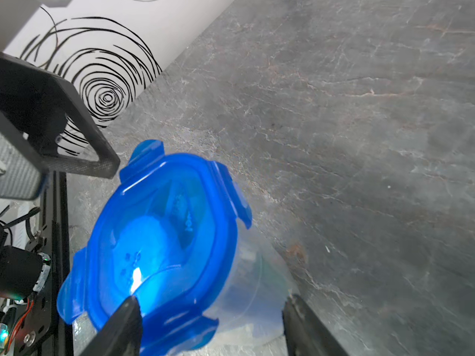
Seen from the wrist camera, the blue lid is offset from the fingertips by 2.6 cm to the left.
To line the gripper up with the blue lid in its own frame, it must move 0.2 cm up.
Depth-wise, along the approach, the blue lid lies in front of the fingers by 2.5 cm.
